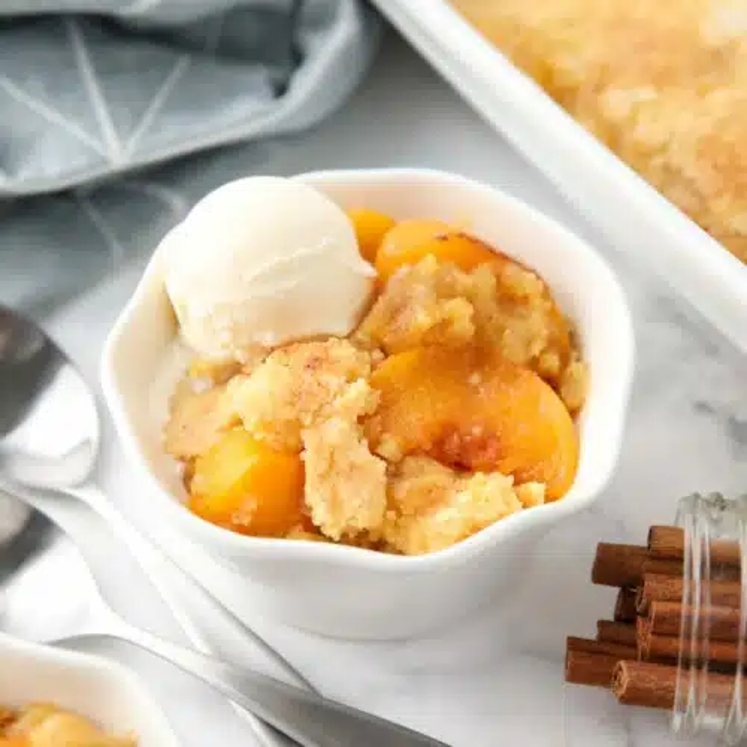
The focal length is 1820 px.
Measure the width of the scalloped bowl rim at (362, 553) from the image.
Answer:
My estimate is 112 mm.
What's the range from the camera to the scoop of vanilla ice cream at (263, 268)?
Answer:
Its depth is about 443 mm.
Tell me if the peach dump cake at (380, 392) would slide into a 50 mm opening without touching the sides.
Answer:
No
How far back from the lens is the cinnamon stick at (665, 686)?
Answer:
Estimated at 416 mm.
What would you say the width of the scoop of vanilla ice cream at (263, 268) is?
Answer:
48 mm, roughly.
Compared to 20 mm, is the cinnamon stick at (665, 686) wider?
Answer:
No
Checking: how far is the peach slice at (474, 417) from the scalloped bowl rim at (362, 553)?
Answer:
48 mm
